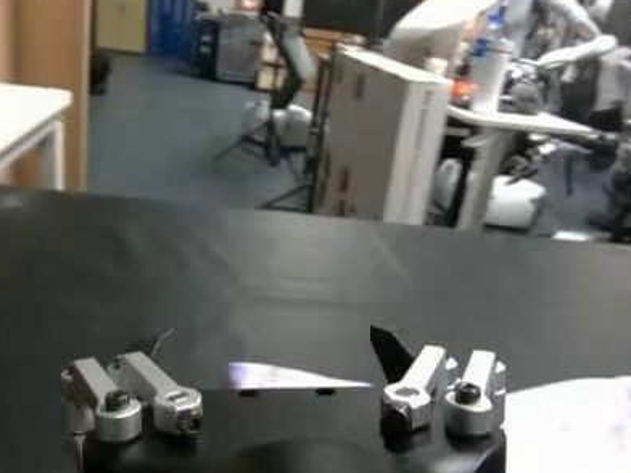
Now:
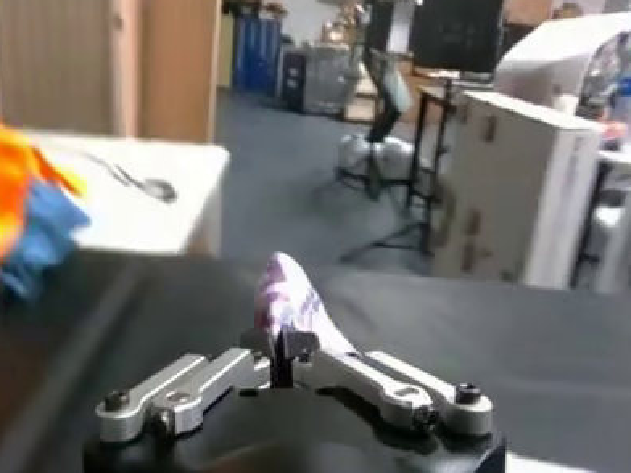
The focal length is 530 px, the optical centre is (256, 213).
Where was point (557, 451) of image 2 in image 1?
hidden
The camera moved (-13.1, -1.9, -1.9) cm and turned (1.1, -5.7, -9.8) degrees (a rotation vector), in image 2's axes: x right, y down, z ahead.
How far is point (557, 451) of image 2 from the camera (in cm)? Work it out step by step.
Match in image 1: hidden, so can't triangulate
Estimated depth ≈ 36.4 cm
